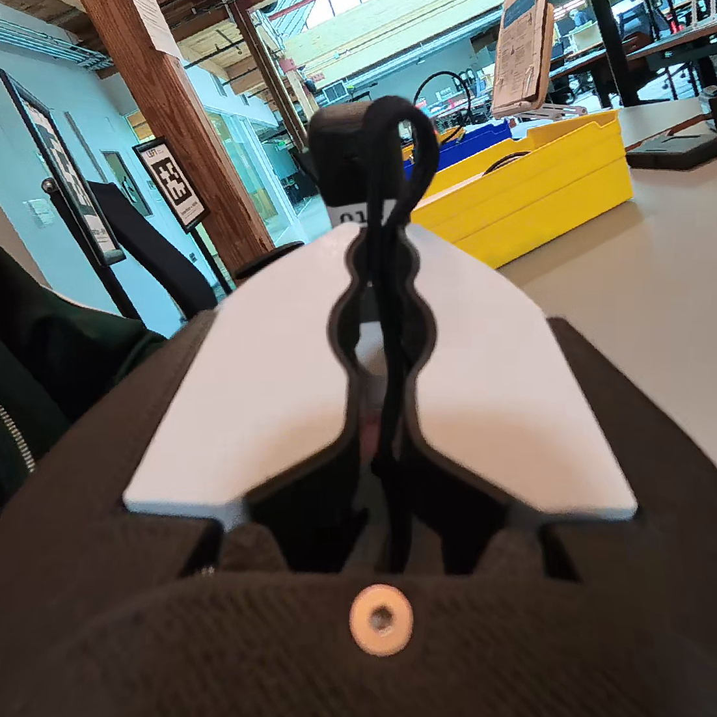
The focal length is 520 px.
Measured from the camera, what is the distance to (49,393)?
16.09 inches

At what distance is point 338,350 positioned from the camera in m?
0.090

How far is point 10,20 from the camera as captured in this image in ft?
13.570

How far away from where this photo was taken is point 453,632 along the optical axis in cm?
5.6

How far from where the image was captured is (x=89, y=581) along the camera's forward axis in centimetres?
6.4

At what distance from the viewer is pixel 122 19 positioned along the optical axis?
5.340 feet

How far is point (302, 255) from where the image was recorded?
4.36 inches

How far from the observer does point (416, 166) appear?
0.121 meters
